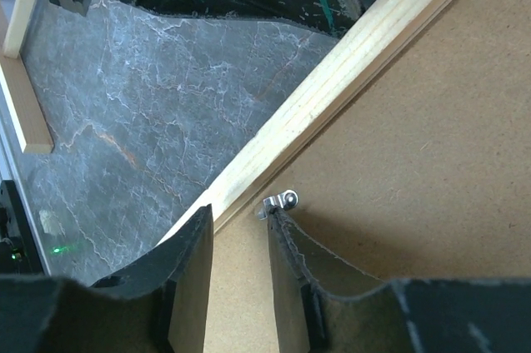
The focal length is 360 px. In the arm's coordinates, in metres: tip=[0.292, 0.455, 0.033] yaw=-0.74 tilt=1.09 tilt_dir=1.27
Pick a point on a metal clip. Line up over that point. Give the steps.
Metal clip: at (283, 201)
Where the gripper would land: (261, 211)
Offset right in the picture ≈ 0.013 m
Offset up in the picture ≈ 0.005 m
Picture right, in the arm's axes = (cos(yaw), sin(yaw)) = (cos(-0.74), sin(-0.74)) = (0.738, -0.674)
Picture up, in the arm's axes = (-sin(yaw), cos(yaw)) = (0.674, 0.738)
Move = offset right × picture right + offset up × picture up = 0.013 × (0.738, -0.674) + 0.005 × (0.674, 0.738) = (0.013, -0.005) m
Target = tip + move = (0.292, 0.455) + (0.013, -0.005) = (0.305, 0.450) m
Distance to move = √(0.013² + (-0.005)²) = 0.014 m
Already lined up (within 0.02 m)? 0.014 < 0.02, so yes
